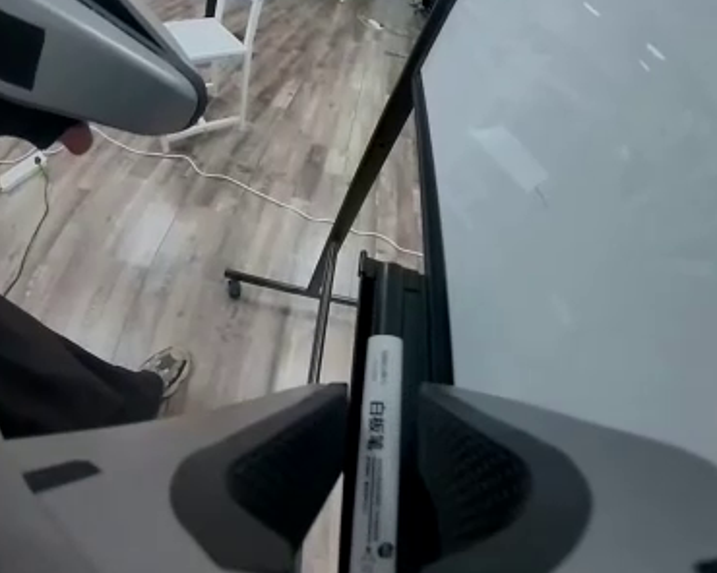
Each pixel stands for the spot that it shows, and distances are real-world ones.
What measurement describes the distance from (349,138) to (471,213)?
1613mm

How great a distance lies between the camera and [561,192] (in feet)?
0.299

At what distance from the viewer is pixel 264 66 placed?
62.97 inches

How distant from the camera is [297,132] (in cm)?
142.1

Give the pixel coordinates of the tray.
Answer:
(396, 299)

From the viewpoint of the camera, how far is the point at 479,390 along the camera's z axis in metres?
0.118

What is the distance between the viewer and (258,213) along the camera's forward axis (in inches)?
45.02

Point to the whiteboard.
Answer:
(688, 134)

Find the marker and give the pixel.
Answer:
(371,492)

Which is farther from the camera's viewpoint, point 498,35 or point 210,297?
point 210,297

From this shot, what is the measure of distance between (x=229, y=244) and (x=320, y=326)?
630 millimetres

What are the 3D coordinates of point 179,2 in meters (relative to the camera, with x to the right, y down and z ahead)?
(-1.744, -2.504, 1.724)

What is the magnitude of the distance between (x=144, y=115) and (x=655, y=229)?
166 mm

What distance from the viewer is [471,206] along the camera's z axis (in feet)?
0.498

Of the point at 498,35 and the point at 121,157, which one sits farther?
the point at 121,157

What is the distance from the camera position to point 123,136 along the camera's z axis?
1.061m

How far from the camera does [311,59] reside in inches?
71.70

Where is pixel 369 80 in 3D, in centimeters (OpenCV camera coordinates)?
(5.9, -159.7, 192.8)

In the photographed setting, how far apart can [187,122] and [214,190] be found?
120.4cm

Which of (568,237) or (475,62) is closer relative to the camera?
(568,237)
